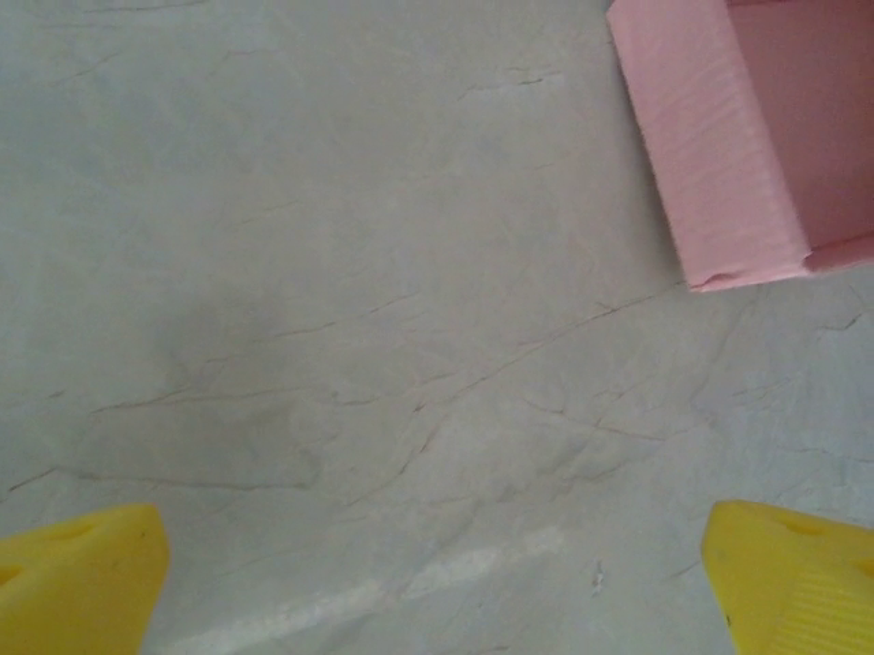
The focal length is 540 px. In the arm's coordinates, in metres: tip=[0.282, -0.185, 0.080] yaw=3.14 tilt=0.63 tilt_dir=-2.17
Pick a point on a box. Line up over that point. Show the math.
Box: at (751, 92)
Going straight down, the gripper lands at: (348, 466)
Gap right in the picture: about 0.100 m
Gap up in the picture: about 0.101 m
Picture right, in the arm's axes = (cos(yaw), sin(yaw)) = (cos(3.14), sin(3.14)) = (-1.000, 0.002)
Picture up, in the arm's axes = (-sin(yaw), cos(yaw)) = (-0.002, -1.000)
Move = gap right * picture right + gap up * picture up = 0.100 * (-1.000, 0.002) + 0.101 * (-0.002, -1.000) = (-0.100, -0.101) m
Target = tip + move = (0.282, -0.185) + (-0.100, -0.101) = (0.182, -0.286) m
Length of the move = sqrt((-0.100)^2 + (-0.101)^2) = 0.142 m
Already lined up (within 0.02 m)? 0.142 >= 0.02, so no
